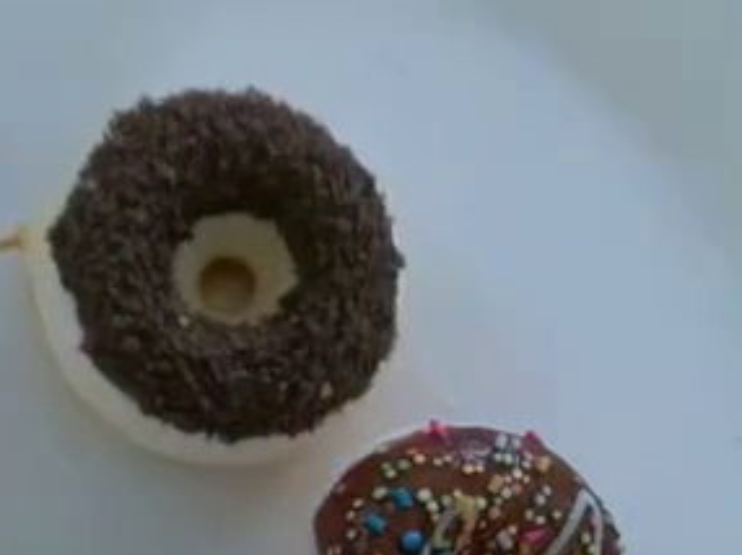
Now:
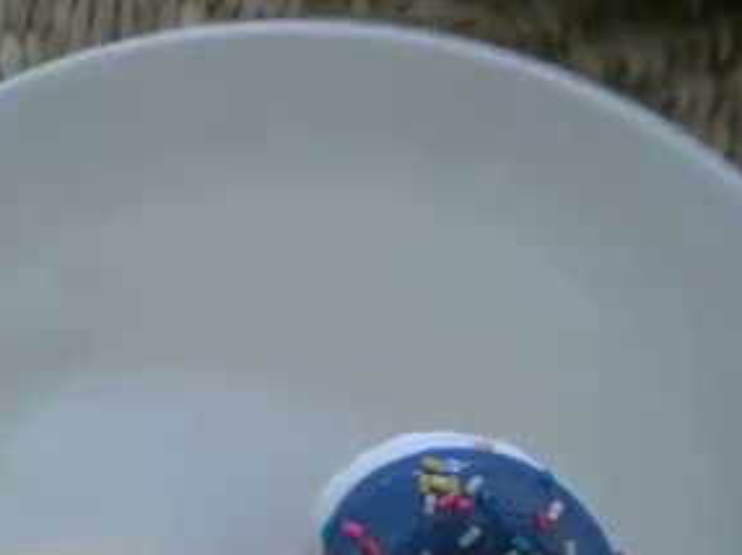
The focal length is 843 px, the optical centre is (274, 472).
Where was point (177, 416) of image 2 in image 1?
[391, 38]
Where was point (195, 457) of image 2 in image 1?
[401, 84]
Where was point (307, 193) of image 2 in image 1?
out of view
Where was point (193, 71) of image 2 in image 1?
out of view
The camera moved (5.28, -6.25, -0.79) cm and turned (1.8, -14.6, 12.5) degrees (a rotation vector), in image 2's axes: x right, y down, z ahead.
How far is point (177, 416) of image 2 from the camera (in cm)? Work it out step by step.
Match in image 1: (391, 38)
Lens distortion: small
Corrected for the turn = (391, 38) rotated by (-1.8, 14.6, -12.5) degrees = (516, 9)
Shift in y = 9 - 416 = -407 px
Pixels from centre = 9 - 472 = -463 px
Depth = (focal length · move down - pixels from centre · move ahead) / shift = (843 · (-6.25) - (-463) · (-0.79)) / (-407) = (-5268.75 - 365.77) / (-407) = -5634.52 / (-407) = 13.8 cm
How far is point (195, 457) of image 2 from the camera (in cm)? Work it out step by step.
Match in image 1: (401, 84)
Lens distortion: small
Corrected for the turn = (401, 84) rotated by (-1.8, 14.6, -12.5) degrees = (537, 50)
Shift in y = 50 - 457 = -407 px
Pixels from centre = 50 - 472 = -422 px
Depth = (focal length · move down - pixels from centre · move ahead) / shift = (843 · (-6.25) - (-422) · (-0.79)) / (-407) = (-5268.75 - 333.38) / (-407) = -5602.13 / (-407) = 13.8 cm
